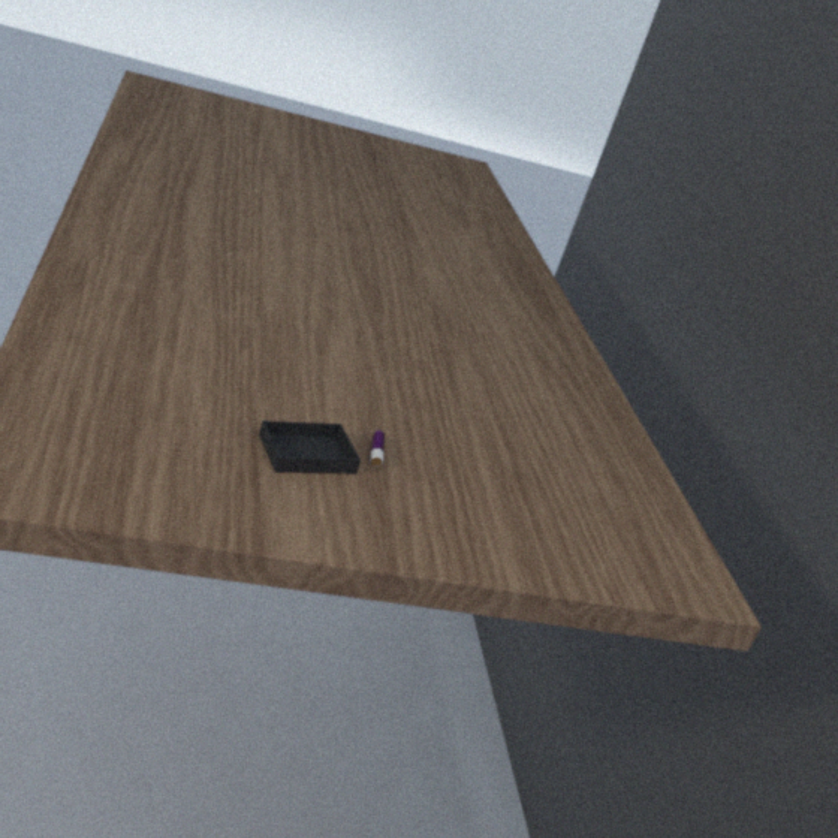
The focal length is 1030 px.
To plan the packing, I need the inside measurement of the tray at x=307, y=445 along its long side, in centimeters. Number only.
6.8
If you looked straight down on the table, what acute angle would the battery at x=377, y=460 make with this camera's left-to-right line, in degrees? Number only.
89
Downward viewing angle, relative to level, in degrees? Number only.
28
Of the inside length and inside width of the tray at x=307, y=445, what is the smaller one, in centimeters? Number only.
5.0
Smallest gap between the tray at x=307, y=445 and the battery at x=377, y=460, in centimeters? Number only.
1.6
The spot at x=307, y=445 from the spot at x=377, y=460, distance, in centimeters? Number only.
6.0
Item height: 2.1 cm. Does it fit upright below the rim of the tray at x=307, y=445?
no
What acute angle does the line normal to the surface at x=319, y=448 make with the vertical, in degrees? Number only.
0
